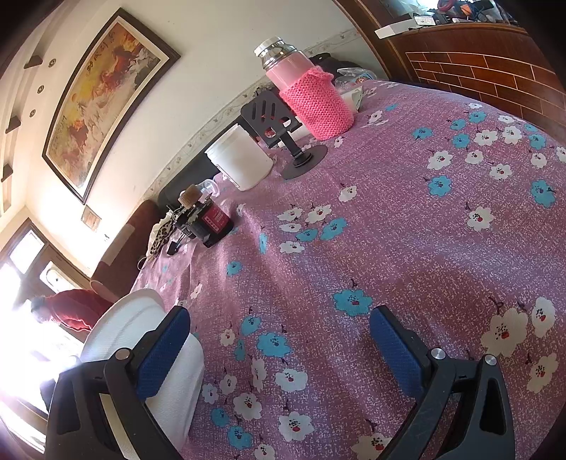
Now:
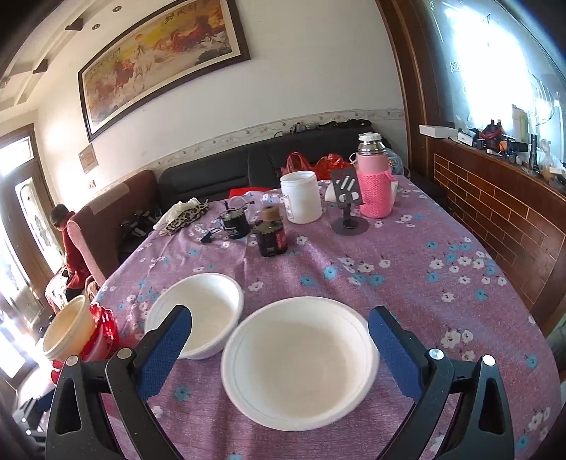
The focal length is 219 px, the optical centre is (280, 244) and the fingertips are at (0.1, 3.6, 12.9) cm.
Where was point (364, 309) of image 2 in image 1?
[300, 297]
